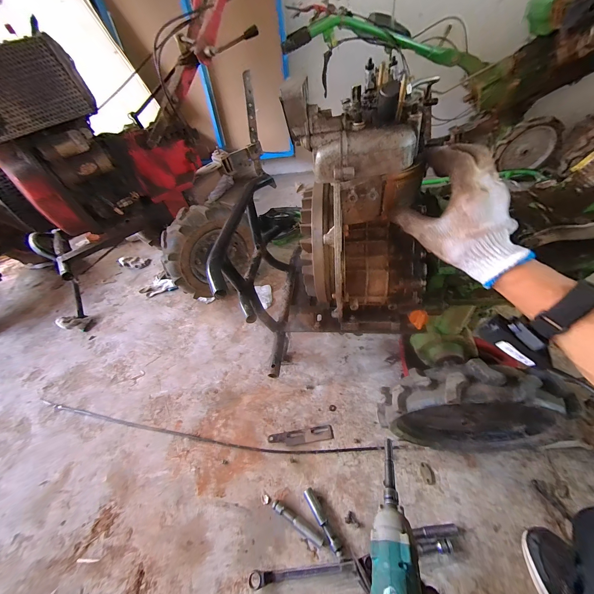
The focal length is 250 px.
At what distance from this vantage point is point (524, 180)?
4.418 ft

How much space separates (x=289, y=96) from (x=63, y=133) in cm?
69.6

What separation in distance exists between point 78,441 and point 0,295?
0.740 meters

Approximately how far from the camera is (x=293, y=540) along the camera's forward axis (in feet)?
1.843

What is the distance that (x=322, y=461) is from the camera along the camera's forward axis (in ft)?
2.125

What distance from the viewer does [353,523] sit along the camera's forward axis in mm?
569

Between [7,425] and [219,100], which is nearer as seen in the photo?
[7,425]

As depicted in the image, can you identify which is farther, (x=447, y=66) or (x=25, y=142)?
(x=447, y=66)

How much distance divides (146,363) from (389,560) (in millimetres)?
806

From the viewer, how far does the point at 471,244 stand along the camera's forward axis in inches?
11.50

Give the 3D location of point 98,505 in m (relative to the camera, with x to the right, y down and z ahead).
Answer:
(-0.493, 0.516, 0.623)

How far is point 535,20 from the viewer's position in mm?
1217

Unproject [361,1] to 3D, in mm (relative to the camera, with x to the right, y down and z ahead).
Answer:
(312, -1441, 1224)

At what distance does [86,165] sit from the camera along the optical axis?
2.265ft

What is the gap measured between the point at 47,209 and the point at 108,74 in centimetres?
97.2

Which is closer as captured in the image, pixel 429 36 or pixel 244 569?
pixel 244 569

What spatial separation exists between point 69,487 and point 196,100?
168.6 cm

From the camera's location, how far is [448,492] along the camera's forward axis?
585mm

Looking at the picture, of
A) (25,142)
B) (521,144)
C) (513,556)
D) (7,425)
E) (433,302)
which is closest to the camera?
(433,302)

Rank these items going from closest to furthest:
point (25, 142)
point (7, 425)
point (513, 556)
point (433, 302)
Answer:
point (433, 302)
point (513, 556)
point (25, 142)
point (7, 425)

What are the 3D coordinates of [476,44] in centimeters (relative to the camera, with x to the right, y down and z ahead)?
(93.8, -131.9, 131.4)

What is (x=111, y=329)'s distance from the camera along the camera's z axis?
90.6 cm

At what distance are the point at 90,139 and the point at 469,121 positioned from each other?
5.665ft
